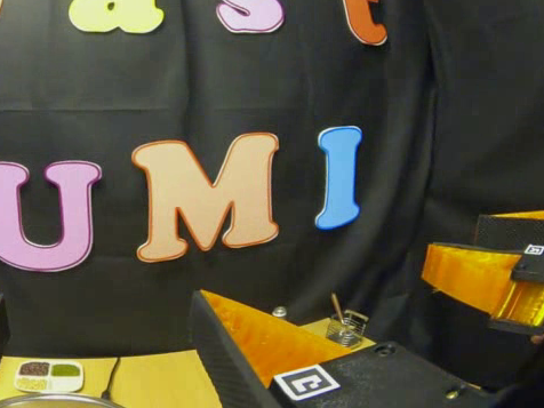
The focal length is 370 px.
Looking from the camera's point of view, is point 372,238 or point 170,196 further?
point 372,238

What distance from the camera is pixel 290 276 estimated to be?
0.966 metres

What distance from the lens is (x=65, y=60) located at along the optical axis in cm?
61.7

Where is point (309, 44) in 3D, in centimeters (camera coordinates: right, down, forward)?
(12.5, -43.1, 84.7)

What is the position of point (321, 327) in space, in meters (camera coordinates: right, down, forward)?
(0.182, 0.401, 1.021)

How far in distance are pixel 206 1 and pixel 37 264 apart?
799mm

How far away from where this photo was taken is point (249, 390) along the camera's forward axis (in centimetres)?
9.0

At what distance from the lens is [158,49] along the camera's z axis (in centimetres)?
69.6

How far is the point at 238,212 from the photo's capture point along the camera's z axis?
2.723 ft

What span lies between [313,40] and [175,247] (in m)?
0.656

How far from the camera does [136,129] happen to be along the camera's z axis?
0.699 metres

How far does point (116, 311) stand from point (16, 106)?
585 millimetres

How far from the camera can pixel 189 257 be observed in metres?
0.814

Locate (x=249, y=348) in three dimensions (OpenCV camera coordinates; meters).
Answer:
(-0.002, 0.054, 0.115)

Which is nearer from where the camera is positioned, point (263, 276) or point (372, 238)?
point (263, 276)

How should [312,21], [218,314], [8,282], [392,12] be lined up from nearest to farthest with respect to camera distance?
[218,314], [8,282], [312,21], [392,12]

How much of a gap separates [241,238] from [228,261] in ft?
0.229

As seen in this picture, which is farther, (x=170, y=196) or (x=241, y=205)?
(x=241, y=205)

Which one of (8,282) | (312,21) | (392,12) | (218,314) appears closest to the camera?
(218,314)

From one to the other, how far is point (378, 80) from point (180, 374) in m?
0.976

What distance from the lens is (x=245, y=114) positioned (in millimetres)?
798

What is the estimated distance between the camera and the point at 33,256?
66.4cm

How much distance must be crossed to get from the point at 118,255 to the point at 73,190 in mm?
193
